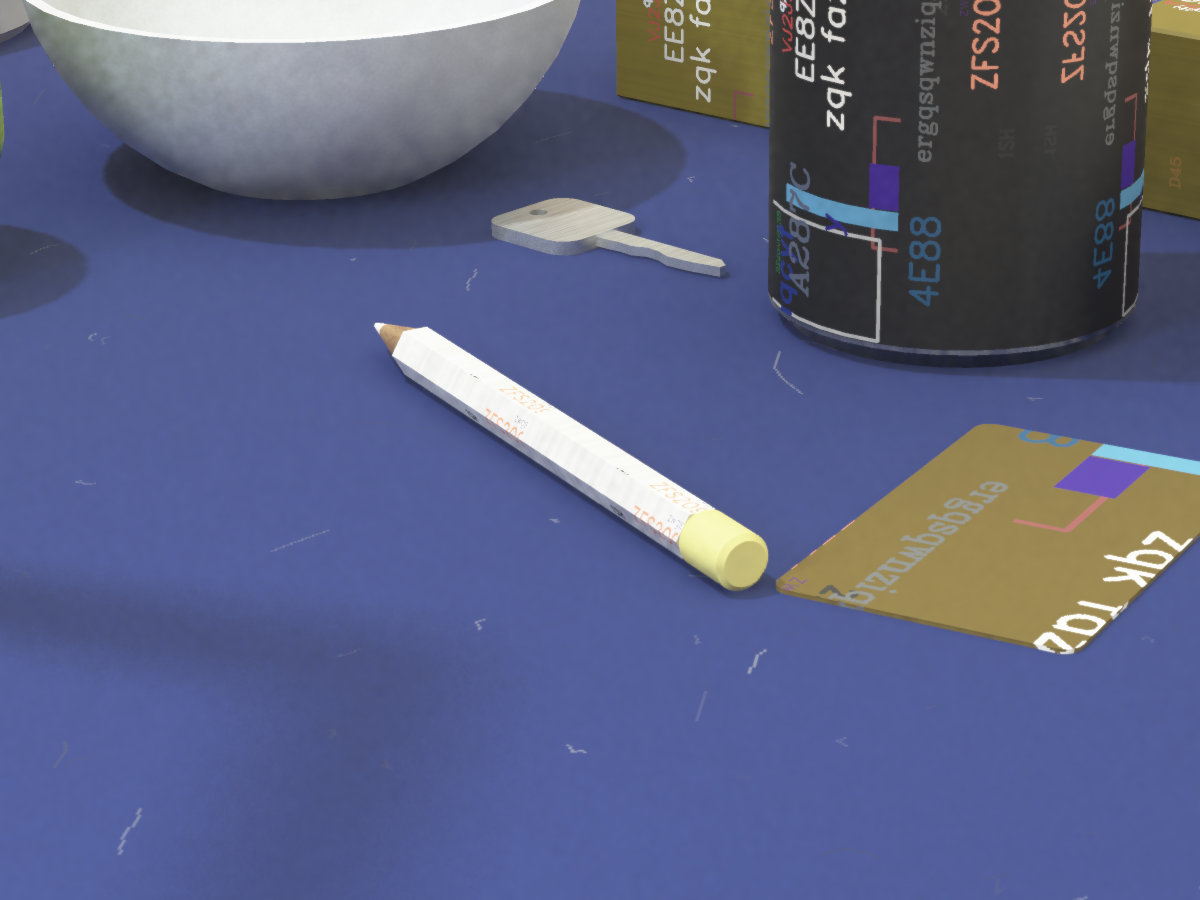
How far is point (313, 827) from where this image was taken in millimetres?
488

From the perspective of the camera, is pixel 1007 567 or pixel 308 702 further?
pixel 1007 567

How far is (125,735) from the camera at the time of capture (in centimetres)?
51.6

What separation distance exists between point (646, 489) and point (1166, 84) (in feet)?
0.70

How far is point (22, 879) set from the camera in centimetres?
47.4

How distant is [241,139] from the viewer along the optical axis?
2.420ft

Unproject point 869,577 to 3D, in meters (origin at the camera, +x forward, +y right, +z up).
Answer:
(0.566, 0.045, -0.021)

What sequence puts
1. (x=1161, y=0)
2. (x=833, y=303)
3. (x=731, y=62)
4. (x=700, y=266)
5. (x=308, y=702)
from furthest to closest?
(x=731, y=62)
(x=1161, y=0)
(x=700, y=266)
(x=833, y=303)
(x=308, y=702)

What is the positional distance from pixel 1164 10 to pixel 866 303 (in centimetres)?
13.8

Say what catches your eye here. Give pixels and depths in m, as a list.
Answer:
- card (1012, 539): 0.581 m
- key (591, 232): 0.734 m

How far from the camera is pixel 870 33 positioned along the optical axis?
63.9cm

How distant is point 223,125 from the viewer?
73.5cm

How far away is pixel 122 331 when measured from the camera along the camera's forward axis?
2.253ft

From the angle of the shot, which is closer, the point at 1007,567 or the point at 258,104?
the point at 1007,567

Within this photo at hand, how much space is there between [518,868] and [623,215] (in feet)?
0.95

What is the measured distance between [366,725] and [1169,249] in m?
0.28

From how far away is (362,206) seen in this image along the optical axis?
2.503ft

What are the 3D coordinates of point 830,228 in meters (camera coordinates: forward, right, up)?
(0.659, 0.044, 0.043)
